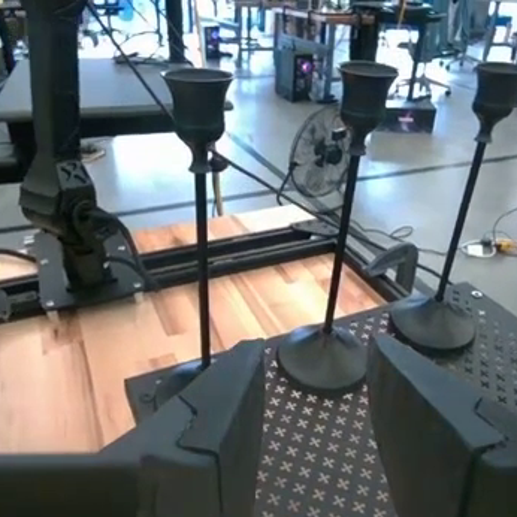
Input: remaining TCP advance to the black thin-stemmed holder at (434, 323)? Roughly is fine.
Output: Something like 10 in.
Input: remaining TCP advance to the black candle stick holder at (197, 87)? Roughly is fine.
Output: Something like 5 in.
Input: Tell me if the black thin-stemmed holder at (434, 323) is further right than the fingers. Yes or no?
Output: yes
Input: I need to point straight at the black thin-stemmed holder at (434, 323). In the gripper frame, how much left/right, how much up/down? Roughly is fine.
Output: Move the gripper 4 in to the right and 4 in down.
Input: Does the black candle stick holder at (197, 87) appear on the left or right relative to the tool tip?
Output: Left, no doubt.
